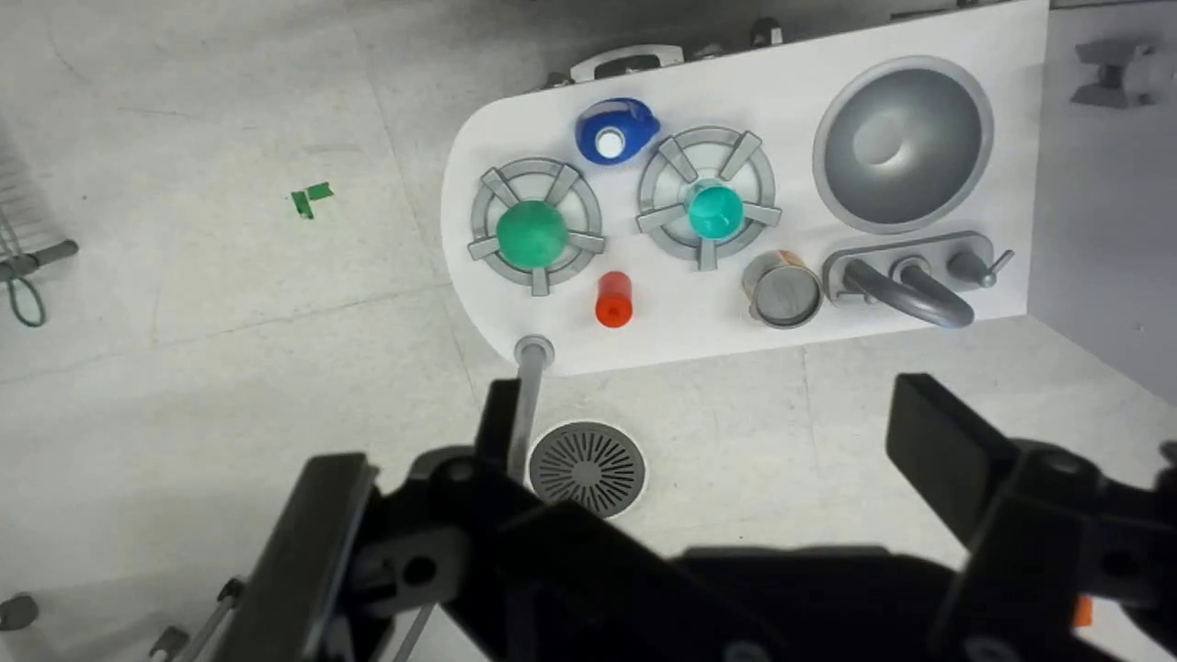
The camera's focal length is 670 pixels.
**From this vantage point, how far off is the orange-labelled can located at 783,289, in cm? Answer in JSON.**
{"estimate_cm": 64.0}

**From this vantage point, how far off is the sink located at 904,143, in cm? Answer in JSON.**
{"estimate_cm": 67.2}

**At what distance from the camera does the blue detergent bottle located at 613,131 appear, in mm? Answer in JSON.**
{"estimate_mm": 550}

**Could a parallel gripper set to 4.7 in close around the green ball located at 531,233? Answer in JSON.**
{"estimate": true}

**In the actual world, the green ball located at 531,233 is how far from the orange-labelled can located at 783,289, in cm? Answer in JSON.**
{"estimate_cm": 24.3}

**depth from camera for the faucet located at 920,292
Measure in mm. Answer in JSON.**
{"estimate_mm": 587}

